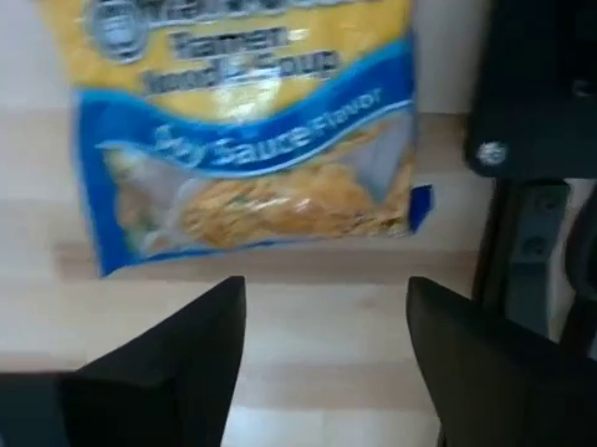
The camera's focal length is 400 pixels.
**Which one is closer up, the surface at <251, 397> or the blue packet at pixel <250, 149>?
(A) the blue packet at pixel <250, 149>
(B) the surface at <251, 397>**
(A)

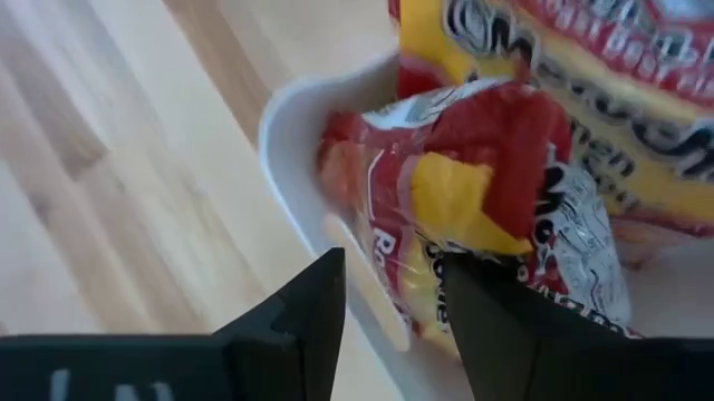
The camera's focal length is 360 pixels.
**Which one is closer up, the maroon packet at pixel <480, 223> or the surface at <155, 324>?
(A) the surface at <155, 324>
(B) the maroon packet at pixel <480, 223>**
(B)

